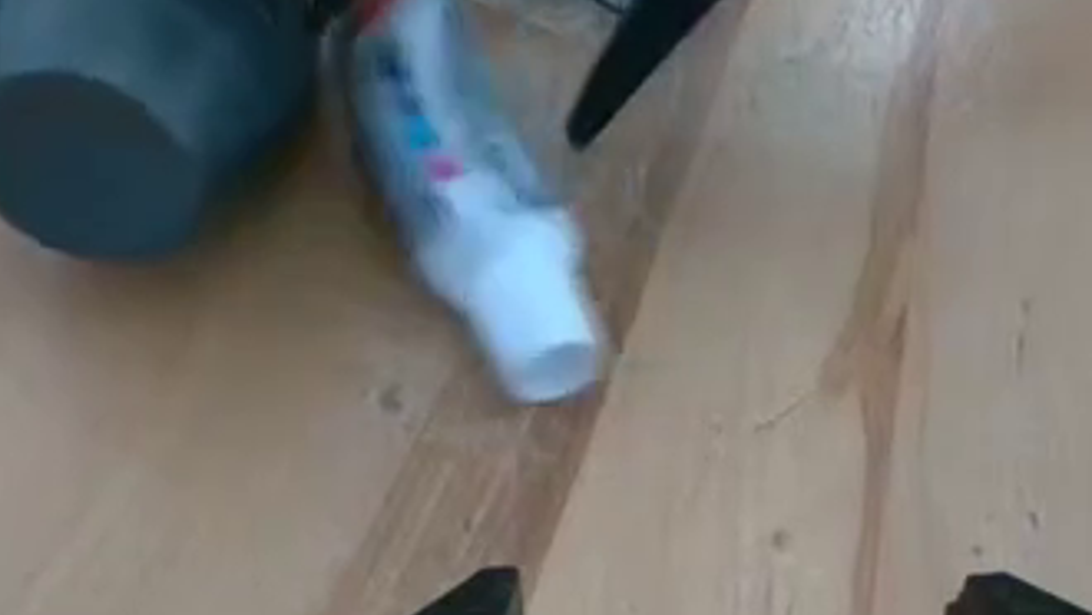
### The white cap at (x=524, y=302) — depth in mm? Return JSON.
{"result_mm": 158}

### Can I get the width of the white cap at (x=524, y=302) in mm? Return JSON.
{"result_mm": 17}

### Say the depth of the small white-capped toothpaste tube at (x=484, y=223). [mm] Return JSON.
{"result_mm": 162}

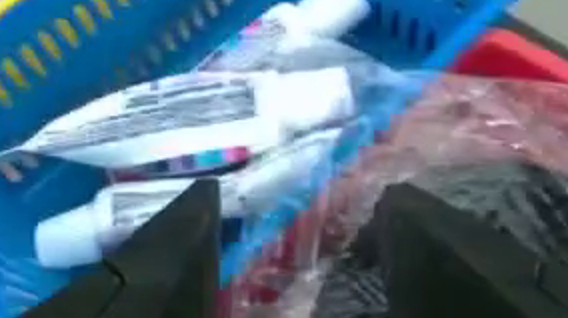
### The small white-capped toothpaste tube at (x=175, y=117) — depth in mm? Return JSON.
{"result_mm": 173}

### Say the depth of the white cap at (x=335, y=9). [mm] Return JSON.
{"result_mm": 193}

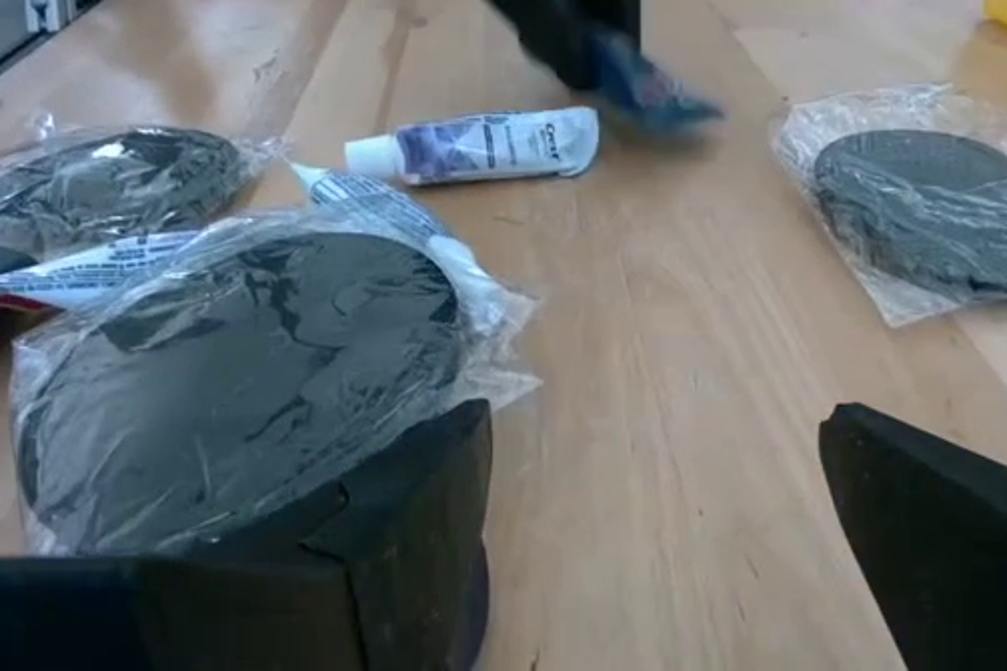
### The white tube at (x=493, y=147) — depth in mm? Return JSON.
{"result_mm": 252}

